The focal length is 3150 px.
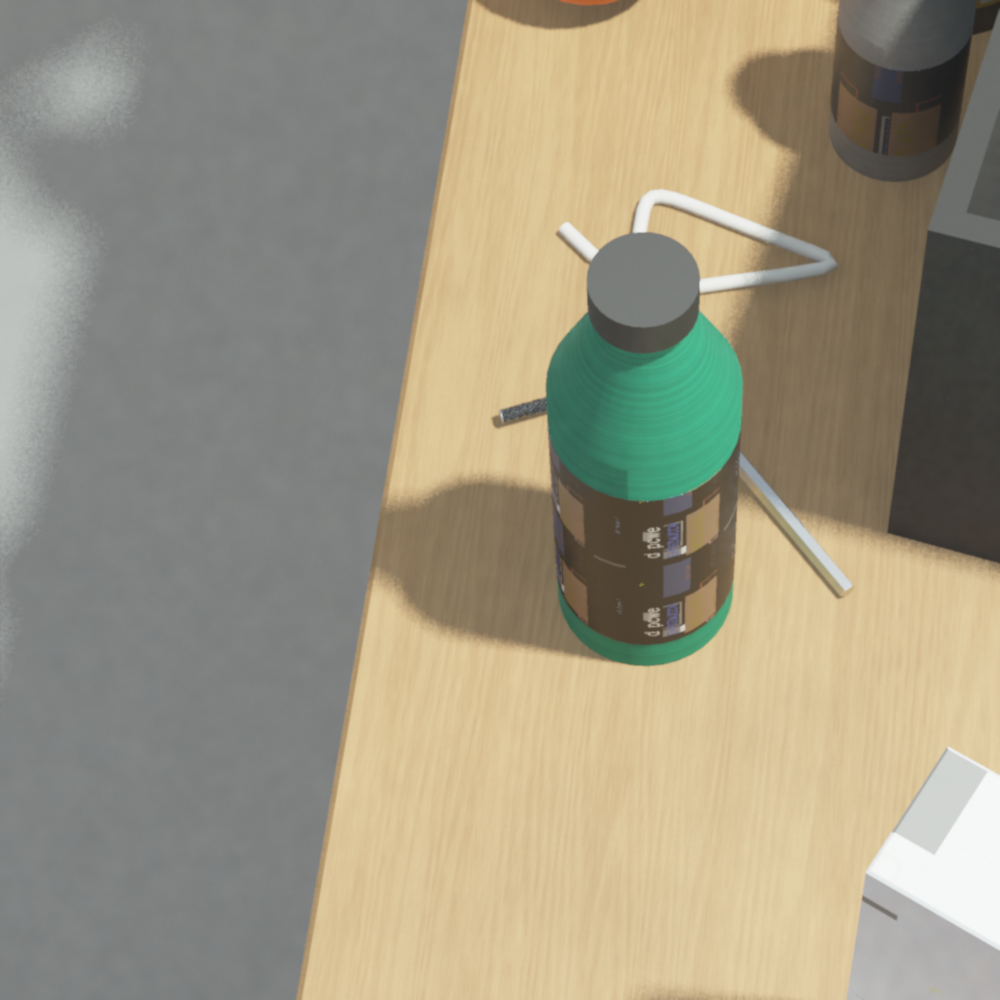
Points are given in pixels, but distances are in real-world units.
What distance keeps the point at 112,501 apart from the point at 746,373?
36.56 inches

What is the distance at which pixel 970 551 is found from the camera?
0.98 m

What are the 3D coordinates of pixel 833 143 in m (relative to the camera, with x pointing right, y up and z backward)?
(0.112, 0.120, -1.059)

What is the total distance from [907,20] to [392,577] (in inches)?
9.34

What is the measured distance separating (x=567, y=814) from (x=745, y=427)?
5.73 inches

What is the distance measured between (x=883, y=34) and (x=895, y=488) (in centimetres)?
14.5

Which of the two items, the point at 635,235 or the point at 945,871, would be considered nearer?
the point at 945,871

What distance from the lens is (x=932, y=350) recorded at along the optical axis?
0.89 meters

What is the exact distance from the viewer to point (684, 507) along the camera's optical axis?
2.908ft

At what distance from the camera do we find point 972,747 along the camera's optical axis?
95.2 cm

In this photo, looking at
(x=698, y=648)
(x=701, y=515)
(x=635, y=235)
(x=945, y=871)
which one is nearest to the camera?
(x=945, y=871)

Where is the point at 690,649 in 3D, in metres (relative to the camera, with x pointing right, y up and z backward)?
(0.059, -0.046, -0.968)

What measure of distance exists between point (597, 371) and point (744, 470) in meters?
0.16

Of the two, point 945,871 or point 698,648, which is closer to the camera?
point 945,871

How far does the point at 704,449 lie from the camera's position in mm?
865

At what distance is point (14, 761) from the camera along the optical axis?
71.36 inches

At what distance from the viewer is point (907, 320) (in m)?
1.03

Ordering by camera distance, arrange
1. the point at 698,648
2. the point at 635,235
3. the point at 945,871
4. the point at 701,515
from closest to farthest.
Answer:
the point at 945,871 → the point at 635,235 → the point at 701,515 → the point at 698,648

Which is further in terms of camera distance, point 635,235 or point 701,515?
point 701,515

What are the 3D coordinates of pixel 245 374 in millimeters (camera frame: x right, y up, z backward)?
(-156, 77, -1933)

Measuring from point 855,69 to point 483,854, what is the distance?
0.920 feet

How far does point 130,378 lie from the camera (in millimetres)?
1935

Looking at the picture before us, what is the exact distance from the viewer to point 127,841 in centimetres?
178.5
